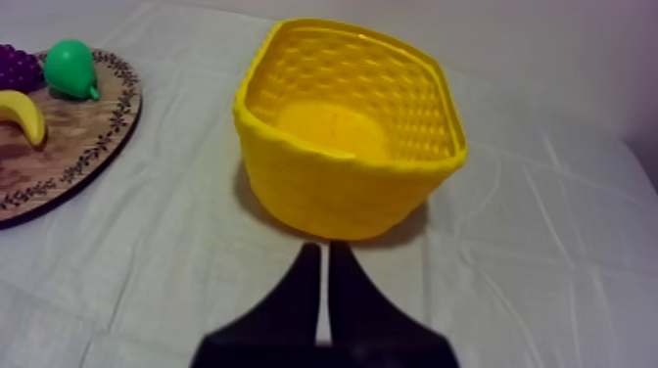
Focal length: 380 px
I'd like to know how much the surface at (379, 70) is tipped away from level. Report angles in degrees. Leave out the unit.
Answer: 83
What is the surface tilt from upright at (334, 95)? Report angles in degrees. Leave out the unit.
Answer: 17
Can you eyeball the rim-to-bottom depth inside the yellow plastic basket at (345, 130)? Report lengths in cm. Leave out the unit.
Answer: 10.6
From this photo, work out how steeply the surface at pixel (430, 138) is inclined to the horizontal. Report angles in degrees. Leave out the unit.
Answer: 76
